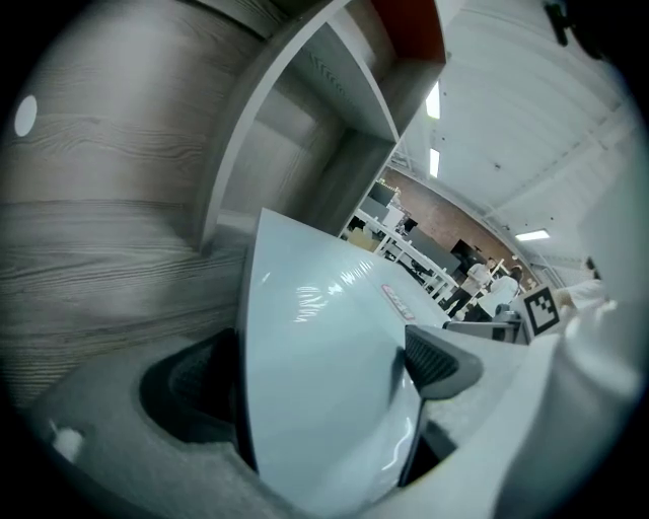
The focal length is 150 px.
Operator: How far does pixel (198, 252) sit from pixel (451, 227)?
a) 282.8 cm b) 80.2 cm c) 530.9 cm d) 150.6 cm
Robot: c
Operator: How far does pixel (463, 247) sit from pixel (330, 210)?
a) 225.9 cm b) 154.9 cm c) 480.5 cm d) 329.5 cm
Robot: c
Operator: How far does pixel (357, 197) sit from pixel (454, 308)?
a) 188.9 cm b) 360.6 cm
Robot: b
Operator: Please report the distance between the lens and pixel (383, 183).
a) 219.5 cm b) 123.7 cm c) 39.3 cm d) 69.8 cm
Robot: a
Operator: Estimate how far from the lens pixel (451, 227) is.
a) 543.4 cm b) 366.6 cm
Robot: b
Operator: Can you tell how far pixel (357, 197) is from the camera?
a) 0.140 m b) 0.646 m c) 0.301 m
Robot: c
